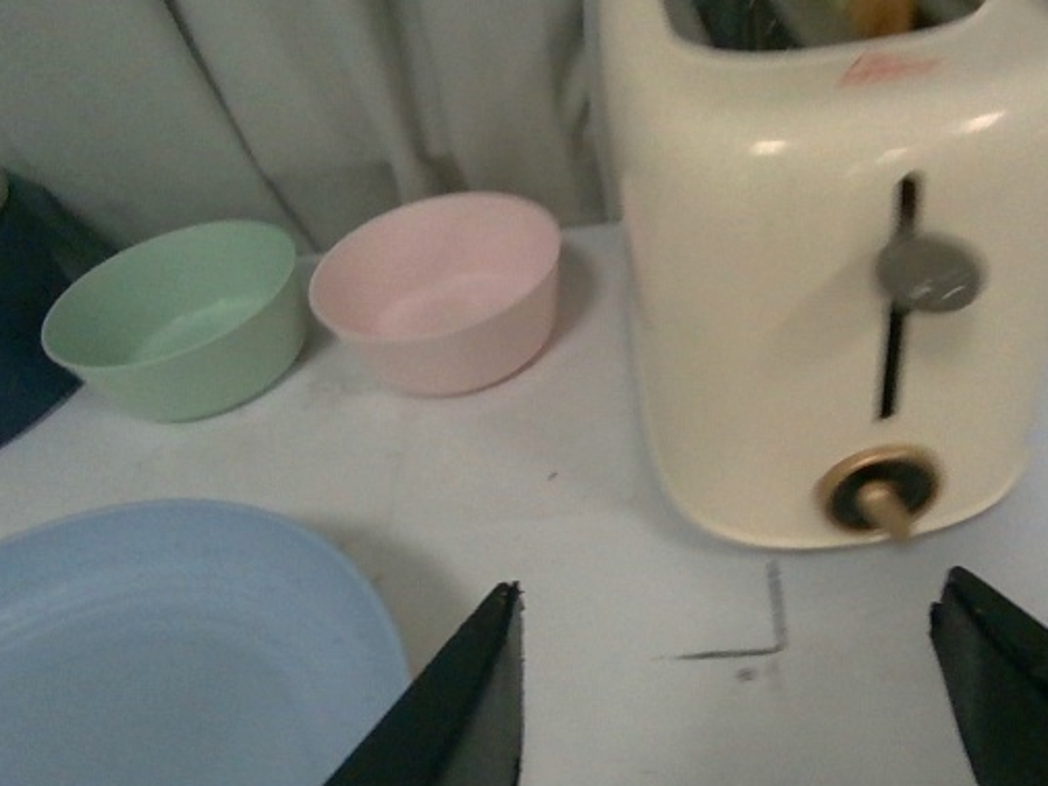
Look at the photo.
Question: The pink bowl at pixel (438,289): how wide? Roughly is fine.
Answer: 12 cm

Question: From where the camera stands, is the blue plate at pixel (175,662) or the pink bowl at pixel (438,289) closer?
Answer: The blue plate

